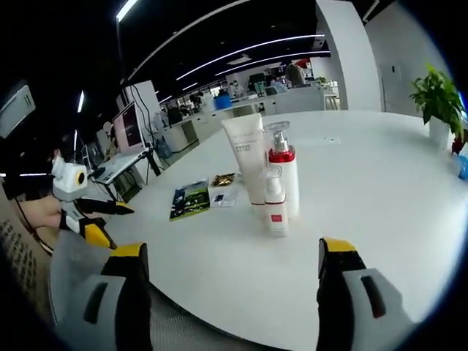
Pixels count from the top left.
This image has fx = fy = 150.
The span of the white bottle at pixel (275, 193) from edge to edge is 2.7 cm.
